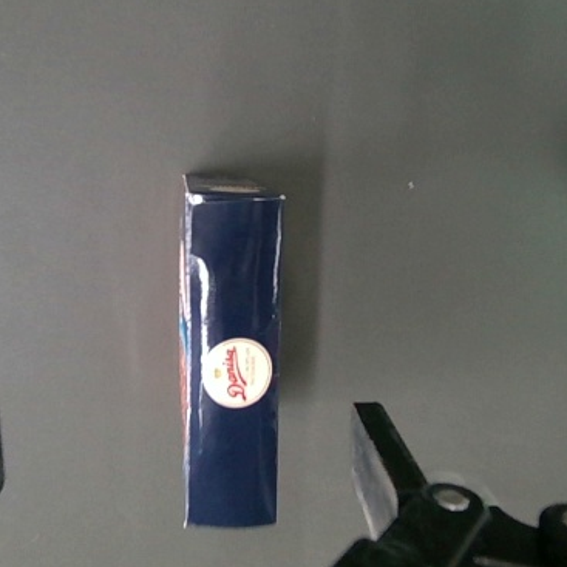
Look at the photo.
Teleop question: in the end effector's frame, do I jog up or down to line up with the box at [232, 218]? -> Up.
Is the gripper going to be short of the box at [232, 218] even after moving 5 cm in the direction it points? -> Yep.
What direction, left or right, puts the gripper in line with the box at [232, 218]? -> Right.
